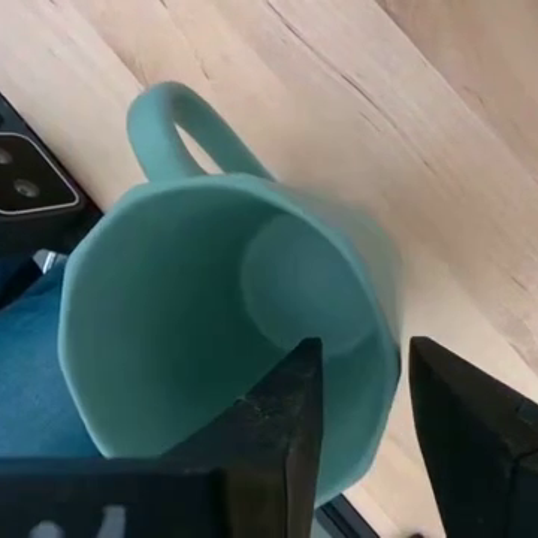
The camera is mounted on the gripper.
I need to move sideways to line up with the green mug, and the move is 4.7 centimeters to the left.
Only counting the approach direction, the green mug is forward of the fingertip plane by 7.7 centimeters.
